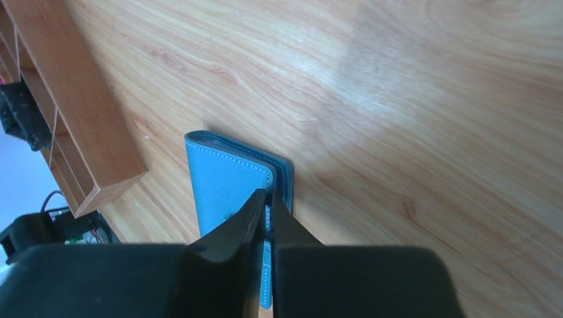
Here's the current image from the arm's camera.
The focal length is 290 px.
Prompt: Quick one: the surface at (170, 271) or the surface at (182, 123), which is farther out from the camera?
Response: The surface at (182, 123), I'd say.

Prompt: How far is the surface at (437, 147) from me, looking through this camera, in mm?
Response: Estimated at 94 millimeters.

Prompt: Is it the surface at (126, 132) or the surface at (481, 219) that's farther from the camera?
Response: The surface at (126, 132), it's more distant.

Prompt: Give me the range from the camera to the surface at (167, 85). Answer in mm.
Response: About 204 millimeters from the camera.

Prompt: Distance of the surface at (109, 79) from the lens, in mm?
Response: Roughly 280 millimeters from the viewpoint.

